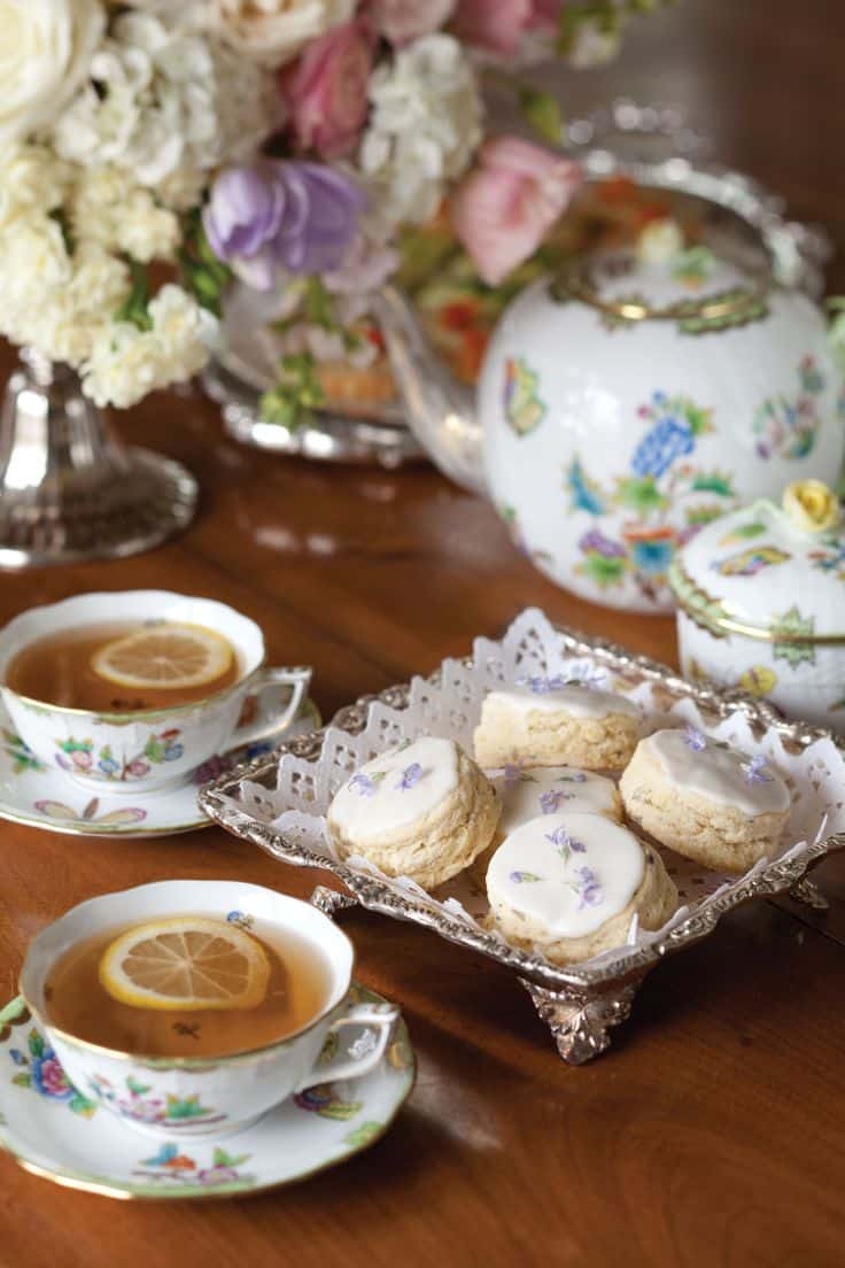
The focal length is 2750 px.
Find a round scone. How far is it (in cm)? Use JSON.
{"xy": [575, 887], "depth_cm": 87.9}
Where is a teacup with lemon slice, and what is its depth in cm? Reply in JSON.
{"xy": [198, 1004], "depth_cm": 83.0}
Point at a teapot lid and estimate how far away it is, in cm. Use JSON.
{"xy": [669, 281], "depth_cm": 117.3}
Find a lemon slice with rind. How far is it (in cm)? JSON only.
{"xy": [185, 966], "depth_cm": 84.5}
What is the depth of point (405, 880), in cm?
90.1
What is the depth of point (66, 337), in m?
1.14
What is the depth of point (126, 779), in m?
1.00
